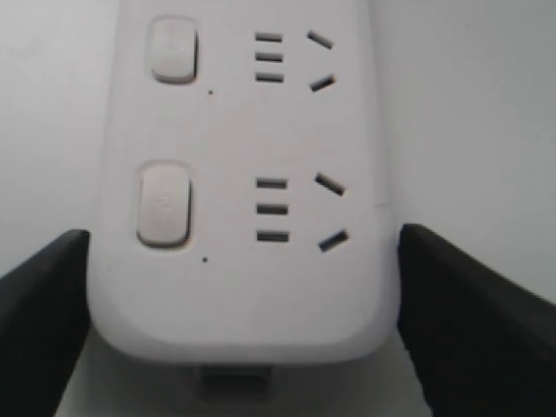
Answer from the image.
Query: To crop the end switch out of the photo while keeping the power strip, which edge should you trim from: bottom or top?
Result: bottom
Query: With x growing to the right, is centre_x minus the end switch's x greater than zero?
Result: yes
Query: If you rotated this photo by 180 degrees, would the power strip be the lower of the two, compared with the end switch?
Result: yes
